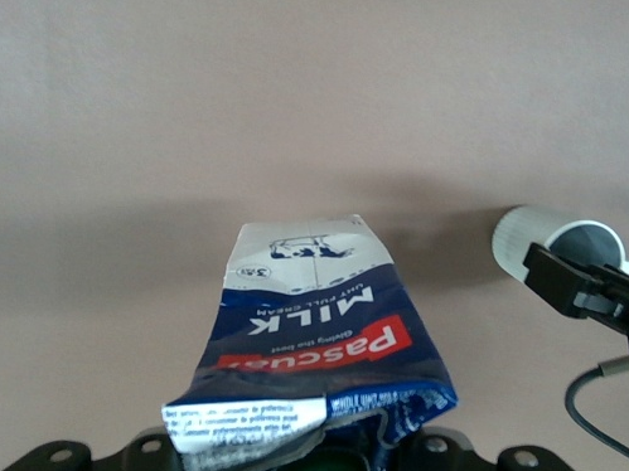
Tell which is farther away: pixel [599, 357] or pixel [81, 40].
pixel [599, 357]
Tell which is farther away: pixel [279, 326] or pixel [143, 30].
pixel [143, 30]
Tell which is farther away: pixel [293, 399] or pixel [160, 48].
pixel [160, 48]
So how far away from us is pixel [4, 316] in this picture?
approximately 462 mm
